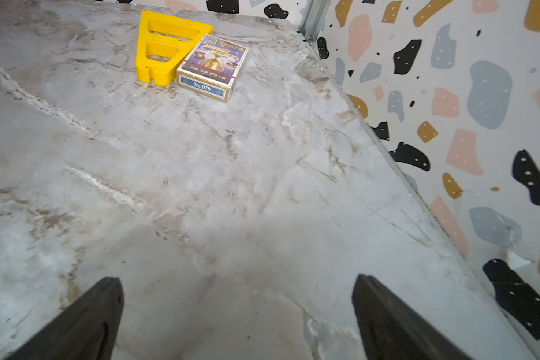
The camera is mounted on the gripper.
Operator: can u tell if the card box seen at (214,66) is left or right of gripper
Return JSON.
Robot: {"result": "left"}
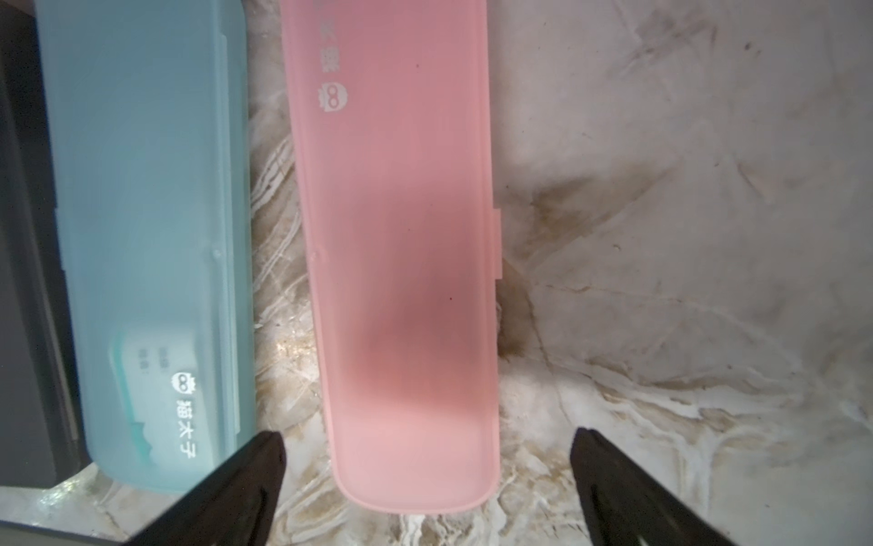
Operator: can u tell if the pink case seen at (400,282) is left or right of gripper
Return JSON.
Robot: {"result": "left"}
